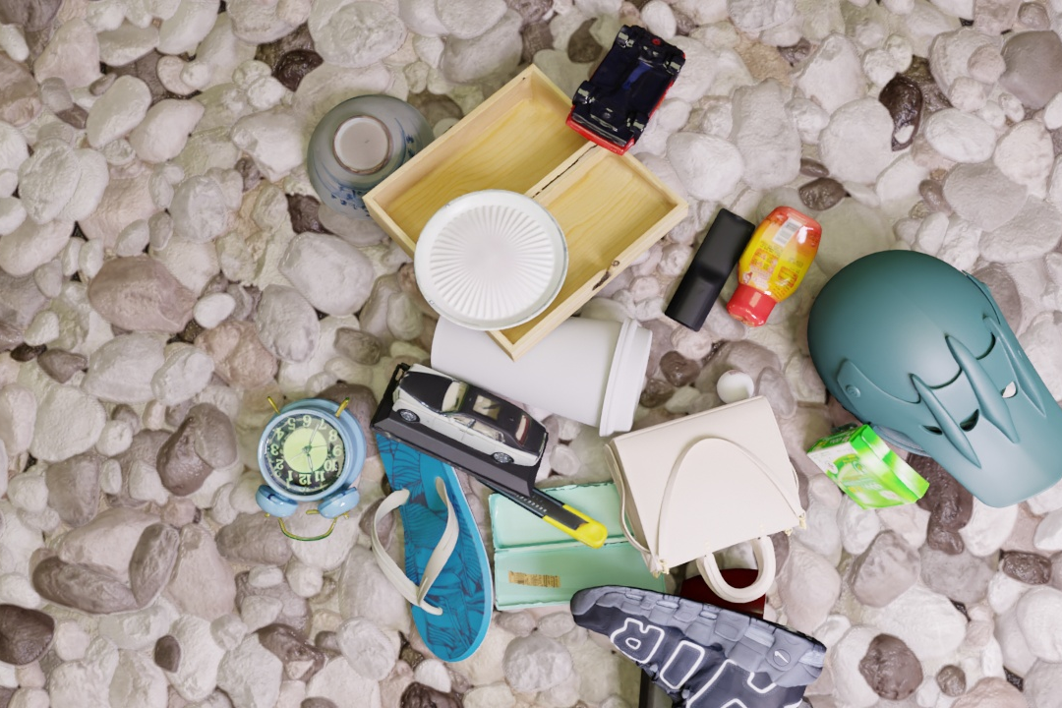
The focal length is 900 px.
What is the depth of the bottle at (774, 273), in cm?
100.9
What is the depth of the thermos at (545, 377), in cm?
97.7
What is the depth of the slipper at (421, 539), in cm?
97.9
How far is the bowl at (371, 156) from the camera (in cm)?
101.6
